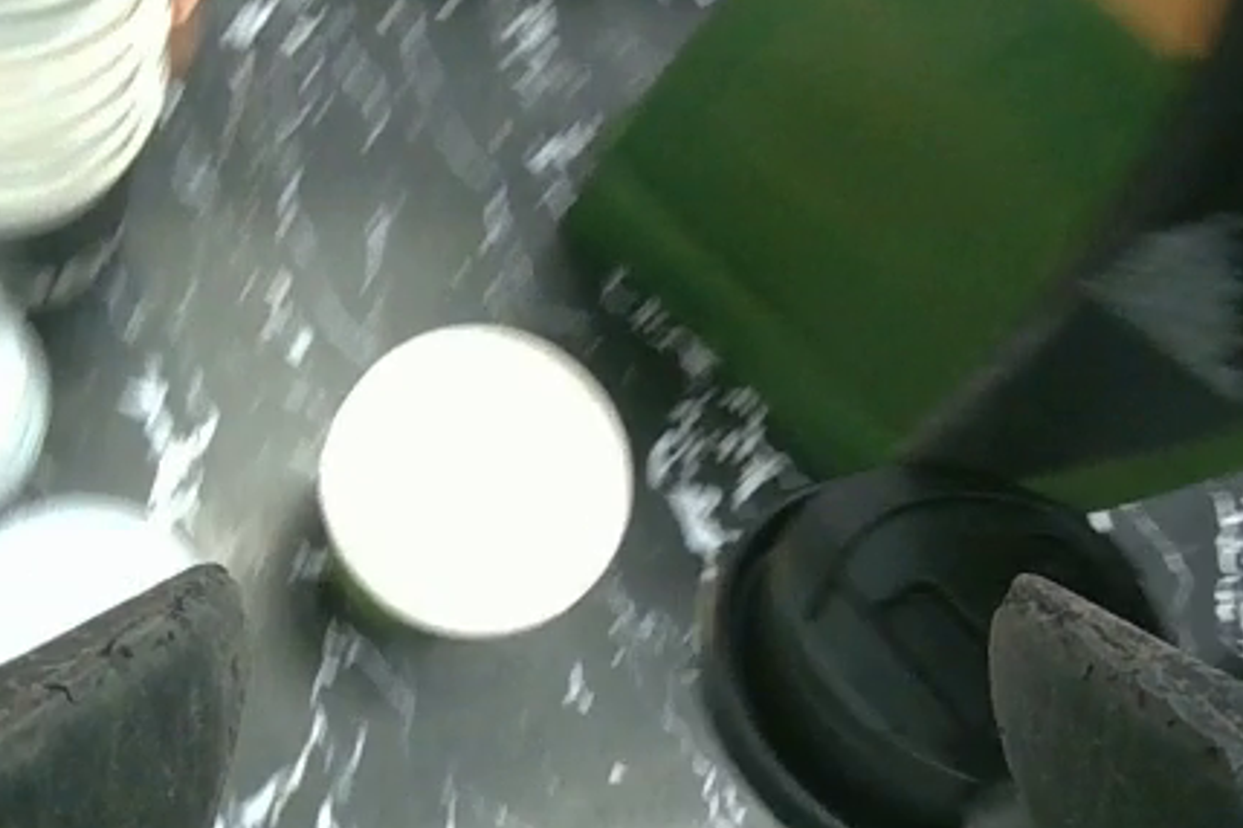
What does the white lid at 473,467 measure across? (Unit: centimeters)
Maybe 8.8 centimeters.
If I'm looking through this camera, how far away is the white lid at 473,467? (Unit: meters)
I'd estimate 0.358 meters.
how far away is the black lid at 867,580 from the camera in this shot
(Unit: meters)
It's 0.218 meters away.
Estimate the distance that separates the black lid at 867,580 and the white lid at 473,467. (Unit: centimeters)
Around 16.6 centimeters, point to point.
